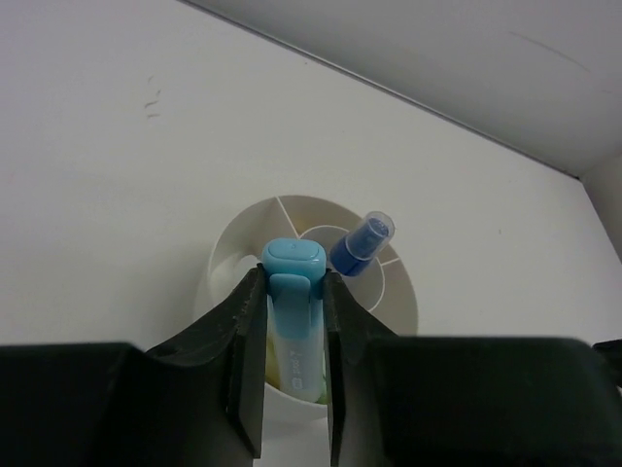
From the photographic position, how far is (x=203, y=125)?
1.355ft

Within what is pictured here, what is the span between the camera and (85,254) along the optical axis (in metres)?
0.29

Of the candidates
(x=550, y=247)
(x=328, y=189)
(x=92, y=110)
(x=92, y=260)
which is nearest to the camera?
(x=92, y=260)

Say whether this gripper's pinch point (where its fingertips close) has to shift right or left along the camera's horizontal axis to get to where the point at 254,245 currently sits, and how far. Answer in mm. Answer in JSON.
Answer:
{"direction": "left", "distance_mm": 37}

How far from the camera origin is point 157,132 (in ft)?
1.25

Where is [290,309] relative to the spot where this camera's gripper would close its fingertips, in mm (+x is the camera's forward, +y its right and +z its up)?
(3, -3, -12)

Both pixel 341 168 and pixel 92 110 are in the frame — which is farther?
pixel 341 168

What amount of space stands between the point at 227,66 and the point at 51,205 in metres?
0.29

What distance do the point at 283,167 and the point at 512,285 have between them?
12.81 inches

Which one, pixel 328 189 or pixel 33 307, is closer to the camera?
pixel 33 307

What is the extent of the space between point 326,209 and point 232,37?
36.3 cm

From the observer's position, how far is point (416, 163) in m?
0.54

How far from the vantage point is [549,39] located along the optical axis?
1.969ft

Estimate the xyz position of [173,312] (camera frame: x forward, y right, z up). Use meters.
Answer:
(0.292, -0.109, -0.061)

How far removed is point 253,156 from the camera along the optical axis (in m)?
0.42

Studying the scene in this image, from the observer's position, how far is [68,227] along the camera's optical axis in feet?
0.96

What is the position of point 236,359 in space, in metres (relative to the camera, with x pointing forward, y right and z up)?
(0.082, -0.017, -0.027)

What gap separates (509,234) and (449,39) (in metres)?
0.33

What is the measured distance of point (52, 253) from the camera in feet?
0.91

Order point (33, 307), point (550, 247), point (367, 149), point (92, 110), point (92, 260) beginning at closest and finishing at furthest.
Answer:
point (33, 307) < point (92, 260) < point (92, 110) < point (367, 149) < point (550, 247)

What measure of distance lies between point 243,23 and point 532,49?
46.8 cm

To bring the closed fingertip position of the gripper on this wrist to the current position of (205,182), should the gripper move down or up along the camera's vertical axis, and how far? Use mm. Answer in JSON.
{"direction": "up", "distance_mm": 69}

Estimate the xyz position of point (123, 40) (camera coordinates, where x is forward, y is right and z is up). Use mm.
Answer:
(433, -219, 222)

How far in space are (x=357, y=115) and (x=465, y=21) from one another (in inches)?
9.33

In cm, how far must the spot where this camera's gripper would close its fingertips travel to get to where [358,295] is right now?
10.4

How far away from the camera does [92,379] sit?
35 millimetres
